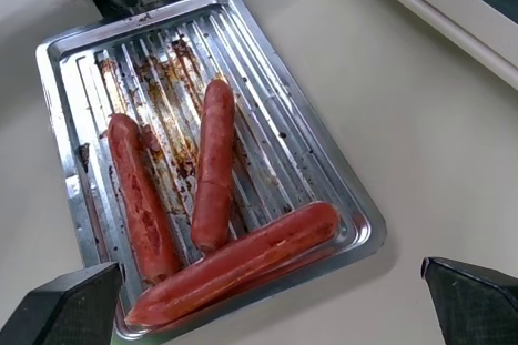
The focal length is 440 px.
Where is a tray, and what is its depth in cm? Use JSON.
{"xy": [145, 66], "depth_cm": 29.9}
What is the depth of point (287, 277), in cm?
20.4
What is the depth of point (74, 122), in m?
0.279
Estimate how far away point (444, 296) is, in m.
0.093
